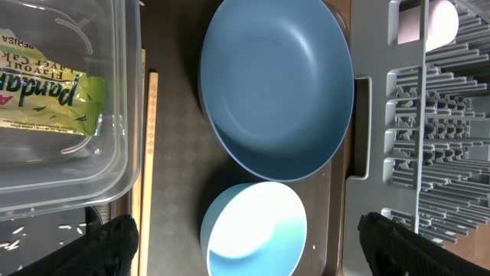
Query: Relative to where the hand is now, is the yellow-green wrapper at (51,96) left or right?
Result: For the yellow-green wrapper at (51,96), it's left.
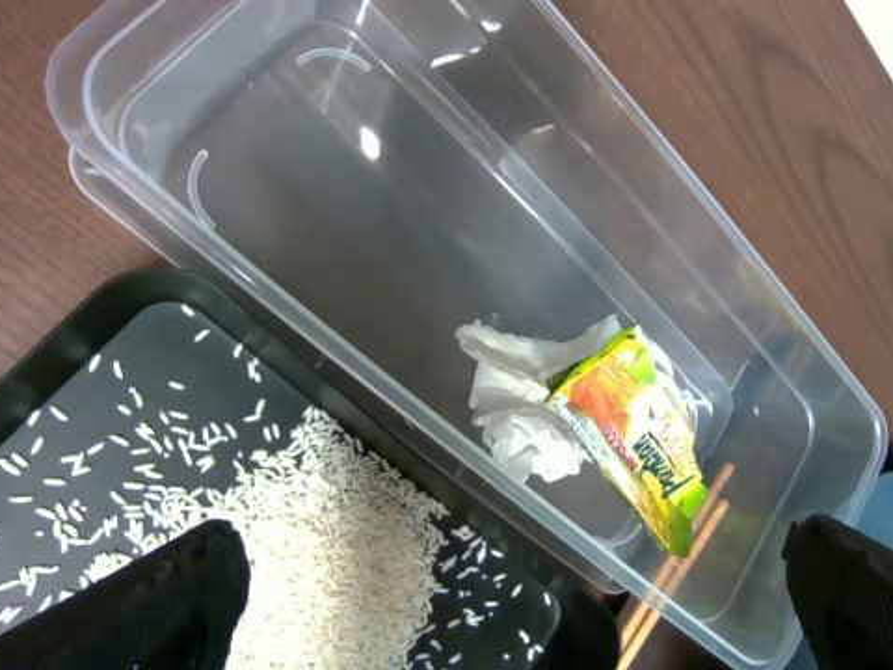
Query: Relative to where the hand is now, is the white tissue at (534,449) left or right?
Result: For the white tissue at (534,449), it's right.
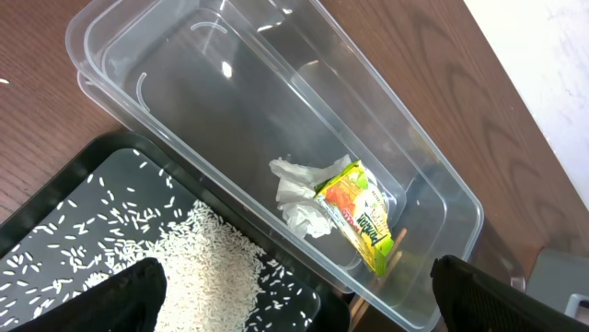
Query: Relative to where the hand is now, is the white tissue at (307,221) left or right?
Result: For the white tissue at (307,221), it's right.
